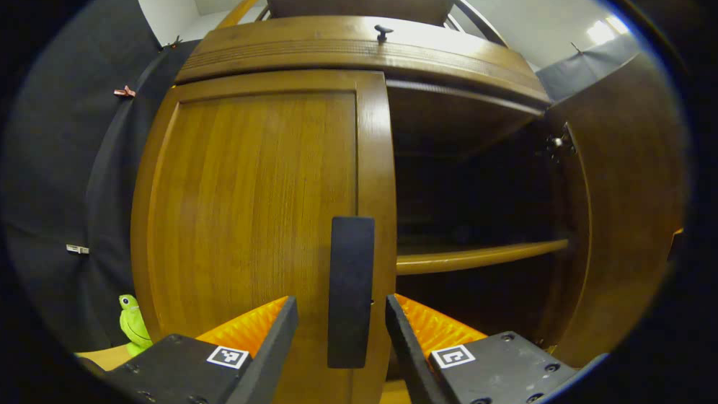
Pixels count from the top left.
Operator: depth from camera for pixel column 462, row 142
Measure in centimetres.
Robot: 44.9 centimetres or so.
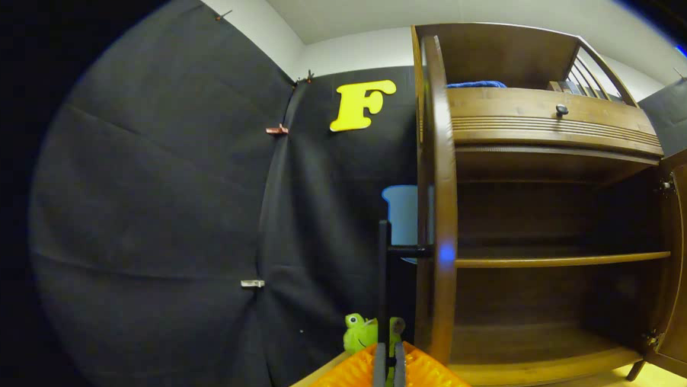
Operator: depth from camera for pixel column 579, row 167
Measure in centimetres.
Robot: 35.9 centimetres or so.
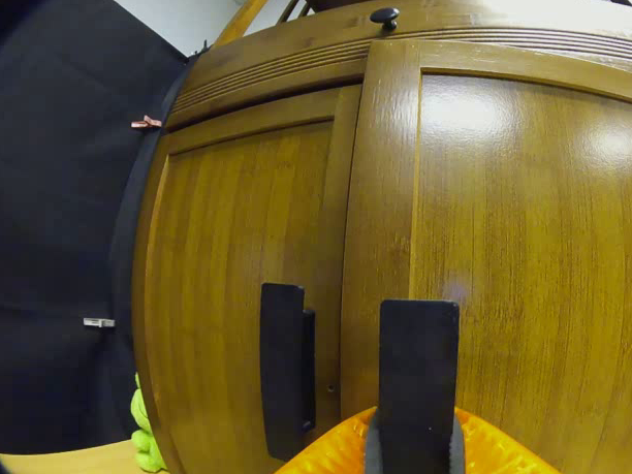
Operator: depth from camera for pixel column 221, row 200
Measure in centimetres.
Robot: 28.7 centimetres or so.
